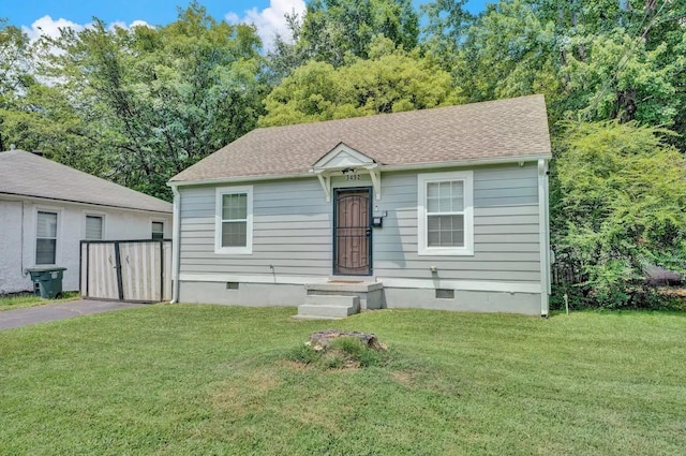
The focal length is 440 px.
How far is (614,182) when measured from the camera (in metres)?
8.39

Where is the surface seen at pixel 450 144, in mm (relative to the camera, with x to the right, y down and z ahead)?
(2127, -1651, 8688)

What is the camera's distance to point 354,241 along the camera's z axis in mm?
8906

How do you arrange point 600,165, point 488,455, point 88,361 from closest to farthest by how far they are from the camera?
point 488,455, point 88,361, point 600,165

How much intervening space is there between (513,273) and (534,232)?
77 cm

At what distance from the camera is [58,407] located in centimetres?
344

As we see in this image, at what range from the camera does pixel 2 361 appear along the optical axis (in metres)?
4.87

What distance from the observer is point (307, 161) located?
9.59m

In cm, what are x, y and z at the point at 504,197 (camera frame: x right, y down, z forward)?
(283, -53, 773)

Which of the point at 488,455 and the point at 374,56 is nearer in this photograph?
the point at 488,455

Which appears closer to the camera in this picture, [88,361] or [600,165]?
[88,361]

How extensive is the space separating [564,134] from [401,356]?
9031mm

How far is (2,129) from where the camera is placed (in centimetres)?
1966

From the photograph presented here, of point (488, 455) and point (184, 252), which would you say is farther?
point (184, 252)

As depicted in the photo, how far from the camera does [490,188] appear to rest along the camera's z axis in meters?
7.85

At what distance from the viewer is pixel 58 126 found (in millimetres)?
19016

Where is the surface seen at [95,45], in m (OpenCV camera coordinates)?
(-10.83, -7.99, 19.30)

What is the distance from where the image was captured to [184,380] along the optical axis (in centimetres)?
403

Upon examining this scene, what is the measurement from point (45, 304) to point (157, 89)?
11.5 m

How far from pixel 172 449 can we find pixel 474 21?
22.4 meters

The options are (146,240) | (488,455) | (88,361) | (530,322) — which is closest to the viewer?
(488,455)

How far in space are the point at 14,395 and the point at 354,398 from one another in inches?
115

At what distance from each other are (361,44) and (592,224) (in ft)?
59.7
